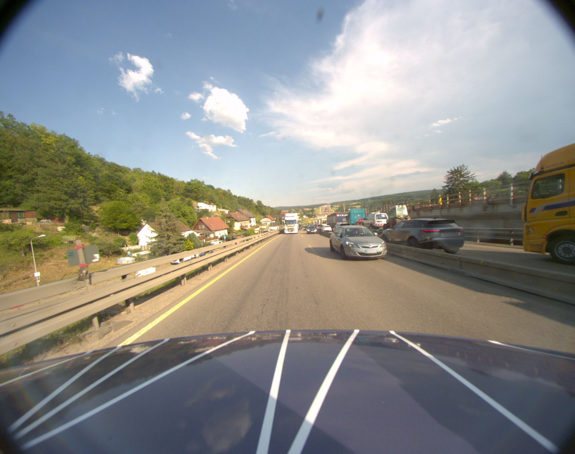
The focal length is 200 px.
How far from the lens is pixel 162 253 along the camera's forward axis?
4825 centimetres

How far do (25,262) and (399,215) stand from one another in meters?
51.7

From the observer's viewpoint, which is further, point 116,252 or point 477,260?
point 116,252

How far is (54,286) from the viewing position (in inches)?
949

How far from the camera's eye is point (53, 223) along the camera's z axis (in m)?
42.2

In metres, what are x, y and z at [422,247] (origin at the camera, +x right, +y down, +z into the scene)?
(5.80, 0.79, 8.78)

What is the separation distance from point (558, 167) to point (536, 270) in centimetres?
337

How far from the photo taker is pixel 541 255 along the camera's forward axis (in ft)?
23.2

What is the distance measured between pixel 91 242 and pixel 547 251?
6304cm

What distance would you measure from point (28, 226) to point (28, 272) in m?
16.6

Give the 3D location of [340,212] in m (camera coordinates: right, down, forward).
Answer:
(10.64, -3.39, 41.27)

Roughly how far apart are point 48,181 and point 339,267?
202 feet

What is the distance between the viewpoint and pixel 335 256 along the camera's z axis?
1036 centimetres

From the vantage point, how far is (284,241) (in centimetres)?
2138

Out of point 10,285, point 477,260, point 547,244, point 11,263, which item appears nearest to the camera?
point 547,244

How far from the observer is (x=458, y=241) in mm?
7909

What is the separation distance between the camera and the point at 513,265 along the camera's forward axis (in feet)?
23.3

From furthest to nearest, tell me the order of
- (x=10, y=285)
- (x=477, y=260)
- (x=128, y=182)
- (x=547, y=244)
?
(x=128, y=182) → (x=10, y=285) → (x=477, y=260) → (x=547, y=244)

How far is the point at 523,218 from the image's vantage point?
294 inches

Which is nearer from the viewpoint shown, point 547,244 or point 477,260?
point 547,244

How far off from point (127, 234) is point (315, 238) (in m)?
55.0

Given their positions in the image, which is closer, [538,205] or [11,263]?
[538,205]

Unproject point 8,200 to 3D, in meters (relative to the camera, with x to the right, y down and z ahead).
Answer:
(-61.04, -6.28, 43.98)
